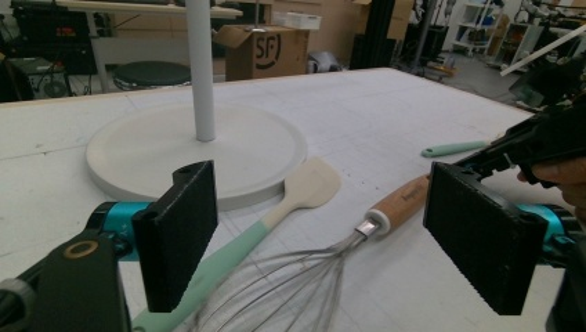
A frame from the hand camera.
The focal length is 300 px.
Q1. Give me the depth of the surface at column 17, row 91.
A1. It's roughly 136.5 centimeters from the lens.

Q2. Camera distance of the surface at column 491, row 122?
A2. I'd estimate 48.2 centimeters.

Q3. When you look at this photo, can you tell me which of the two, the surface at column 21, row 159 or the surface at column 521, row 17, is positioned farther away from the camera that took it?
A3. The surface at column 521, row 17 is farther.

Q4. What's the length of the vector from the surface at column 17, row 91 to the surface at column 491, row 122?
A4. Approximately 183.3 centimeters.

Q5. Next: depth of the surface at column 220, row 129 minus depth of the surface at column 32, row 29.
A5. About -172.9 centimeters.

